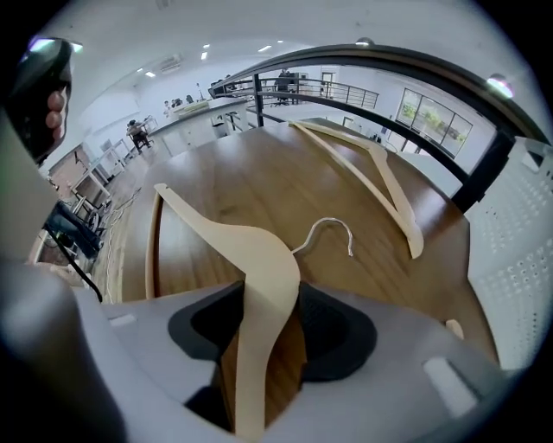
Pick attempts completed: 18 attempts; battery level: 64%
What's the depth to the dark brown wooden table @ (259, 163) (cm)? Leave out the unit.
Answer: 23.8
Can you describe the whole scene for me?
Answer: A gripper with dark fingertips is at a brown wooden surface with pale, curved wooden pieces and a short white string on it. A black rail runs along the far side. Beyond it is a bright, white-walled room with desks, people and windows.
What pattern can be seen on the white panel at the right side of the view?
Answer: It has rows of small holes or slots across its surface.
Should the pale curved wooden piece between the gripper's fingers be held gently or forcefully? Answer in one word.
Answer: Gently
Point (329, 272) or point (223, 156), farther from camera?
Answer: point (223, 156)
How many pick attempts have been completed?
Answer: 18 attempts have been completed.
